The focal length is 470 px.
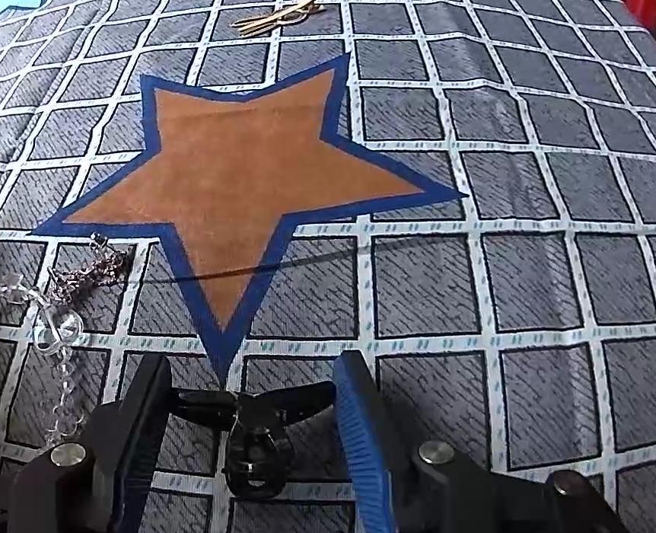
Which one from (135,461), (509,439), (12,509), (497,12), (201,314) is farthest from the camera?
(497,12)

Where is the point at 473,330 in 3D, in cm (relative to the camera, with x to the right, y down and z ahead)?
(4.6, 2.0, 14.2)

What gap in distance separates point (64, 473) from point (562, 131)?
0.715 feet

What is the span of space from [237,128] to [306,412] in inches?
4.83

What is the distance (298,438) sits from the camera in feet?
0.411

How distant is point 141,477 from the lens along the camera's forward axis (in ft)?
0.259

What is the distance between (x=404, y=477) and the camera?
7.5 centimetres

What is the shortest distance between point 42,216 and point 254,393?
0.117 m

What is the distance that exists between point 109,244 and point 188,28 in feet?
0.499

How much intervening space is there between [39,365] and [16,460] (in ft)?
0.113

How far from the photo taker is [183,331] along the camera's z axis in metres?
0.141

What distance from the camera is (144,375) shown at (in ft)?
0.326

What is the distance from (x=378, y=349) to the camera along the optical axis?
0.456 ft

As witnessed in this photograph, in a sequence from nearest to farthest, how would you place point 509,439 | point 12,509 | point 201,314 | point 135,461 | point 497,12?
1. point 12,509
2. point 135,461
3. point 509,439
4. point 201,314
5. point 497,12

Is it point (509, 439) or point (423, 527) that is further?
point (509, 439)

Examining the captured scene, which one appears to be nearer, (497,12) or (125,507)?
(125,507)

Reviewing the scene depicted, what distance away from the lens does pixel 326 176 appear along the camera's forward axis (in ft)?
0.571

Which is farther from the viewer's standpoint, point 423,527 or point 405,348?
point 405,348

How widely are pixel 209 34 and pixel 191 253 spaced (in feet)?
0.480

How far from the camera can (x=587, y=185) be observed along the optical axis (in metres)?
0.172

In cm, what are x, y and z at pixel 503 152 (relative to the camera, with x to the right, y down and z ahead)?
(7.4, -4.6, 18.1)

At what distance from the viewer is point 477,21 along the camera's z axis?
9.37 inches

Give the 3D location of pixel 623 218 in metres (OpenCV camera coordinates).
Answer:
(0.122, -0.018, 0.163)
